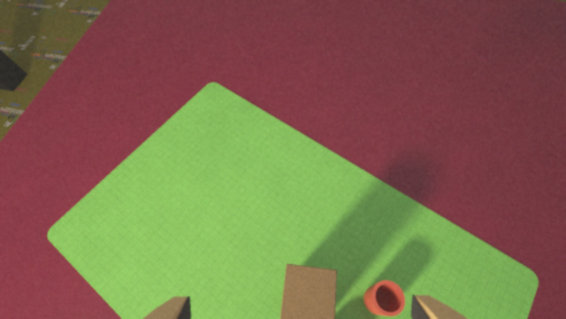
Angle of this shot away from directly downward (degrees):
28 degrees
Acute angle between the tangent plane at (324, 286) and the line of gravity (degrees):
90 degrees
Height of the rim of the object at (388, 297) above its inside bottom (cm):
5 centimeters
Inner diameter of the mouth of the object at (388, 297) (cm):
3 centimeters
